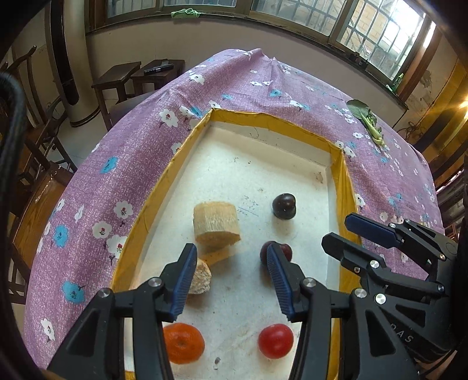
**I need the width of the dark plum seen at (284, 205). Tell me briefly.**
Roughly 2.4 cm.

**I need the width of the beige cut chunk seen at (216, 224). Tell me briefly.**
Roughly 3.6 cm.

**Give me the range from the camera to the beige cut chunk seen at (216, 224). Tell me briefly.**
Roughly 13.6 cm from the viewpoint.

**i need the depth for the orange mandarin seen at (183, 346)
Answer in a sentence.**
It's roughly 9.1 cm from the lens.

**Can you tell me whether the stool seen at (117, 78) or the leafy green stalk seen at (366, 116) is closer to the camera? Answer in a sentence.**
It looks like the leafy green stalk is nearer.

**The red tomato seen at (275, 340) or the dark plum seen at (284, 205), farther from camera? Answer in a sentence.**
The dark plum is the farther one.

